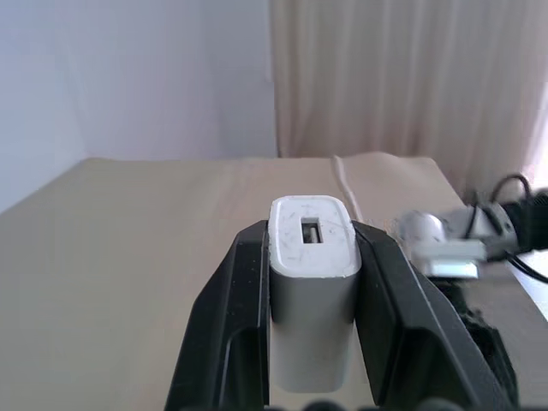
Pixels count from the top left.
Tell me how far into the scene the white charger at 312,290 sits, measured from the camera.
About 74 mm
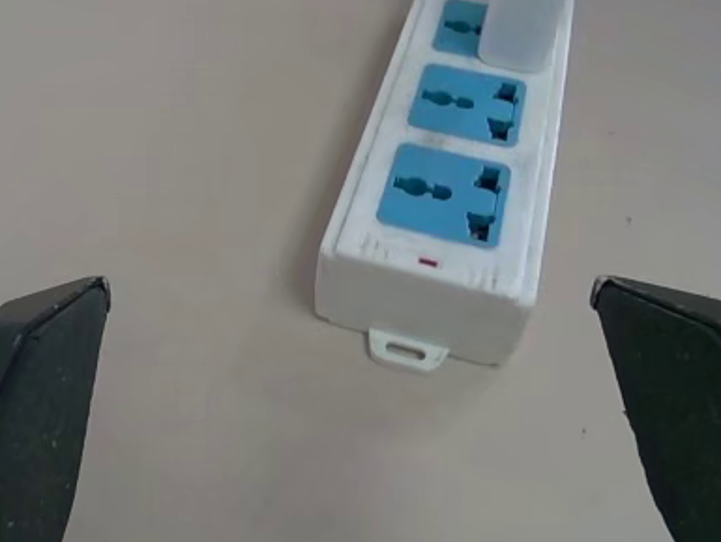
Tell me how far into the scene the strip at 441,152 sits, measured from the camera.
About 221 mm
